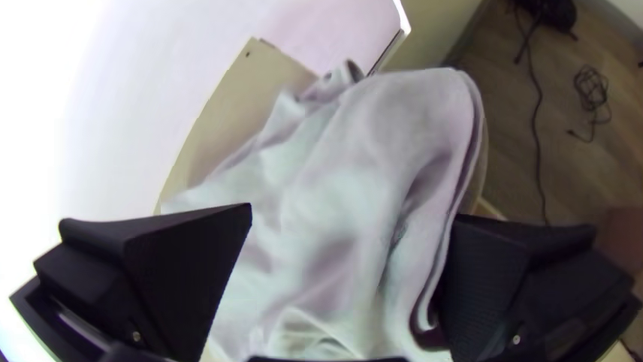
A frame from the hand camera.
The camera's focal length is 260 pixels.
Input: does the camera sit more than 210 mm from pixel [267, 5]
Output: yes
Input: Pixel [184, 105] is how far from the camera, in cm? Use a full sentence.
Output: Pixel [184, 105] appears at a camera distance of 30.6 cm.
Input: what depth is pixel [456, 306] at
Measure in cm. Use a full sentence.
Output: In this image, the depth of pixel [456, 306] is roughly 7.0 cm.
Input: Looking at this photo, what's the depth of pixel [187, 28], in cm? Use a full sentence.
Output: Measured from the camera, pixel [187, 28] is 24.1 cm away.
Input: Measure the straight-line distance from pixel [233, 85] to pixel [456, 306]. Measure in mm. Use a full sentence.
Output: Pixel [233, 85] and pixel [456, 306] sit about 292 mm from each other.
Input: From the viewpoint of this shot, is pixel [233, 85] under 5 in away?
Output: no
